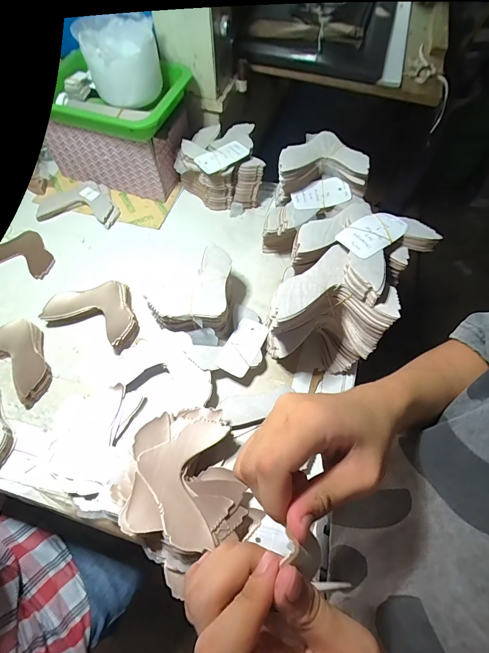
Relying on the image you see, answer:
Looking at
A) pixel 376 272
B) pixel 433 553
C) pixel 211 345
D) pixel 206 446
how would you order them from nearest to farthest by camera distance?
pixel 433 553 < pixel 376 272 < pixel 206 446 < pixel 211 345

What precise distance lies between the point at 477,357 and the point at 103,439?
48.0 centimetres

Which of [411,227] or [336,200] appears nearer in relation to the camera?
[411,227]

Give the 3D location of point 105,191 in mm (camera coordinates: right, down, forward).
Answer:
(-304, -297, 721)

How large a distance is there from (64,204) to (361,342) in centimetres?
66.7

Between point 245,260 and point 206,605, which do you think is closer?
point 206,605

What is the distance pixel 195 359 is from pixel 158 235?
30.8 centimetres

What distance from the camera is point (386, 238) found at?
0.417 m

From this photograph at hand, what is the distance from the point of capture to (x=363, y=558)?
0.286 m

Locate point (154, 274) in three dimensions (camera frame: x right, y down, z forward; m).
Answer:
(-0.176, -0.102, 0.642)

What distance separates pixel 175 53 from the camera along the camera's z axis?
0.616m

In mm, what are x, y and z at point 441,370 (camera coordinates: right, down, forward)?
(188, 42, 314)

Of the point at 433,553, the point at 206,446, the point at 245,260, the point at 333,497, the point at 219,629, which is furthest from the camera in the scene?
the point at 245,260

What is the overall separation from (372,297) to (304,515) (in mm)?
278

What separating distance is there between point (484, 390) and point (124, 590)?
67.8 cm

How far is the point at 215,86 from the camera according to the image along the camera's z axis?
0.638 metres

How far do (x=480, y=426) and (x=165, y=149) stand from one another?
67.4cm

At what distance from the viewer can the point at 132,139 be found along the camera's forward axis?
586mm

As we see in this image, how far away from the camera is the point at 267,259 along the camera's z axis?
25.75 inches

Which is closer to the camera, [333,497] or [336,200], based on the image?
[333,497]

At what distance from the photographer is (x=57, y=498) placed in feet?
1.461

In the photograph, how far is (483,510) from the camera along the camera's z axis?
0.211 m

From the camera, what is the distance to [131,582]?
1.998 ft
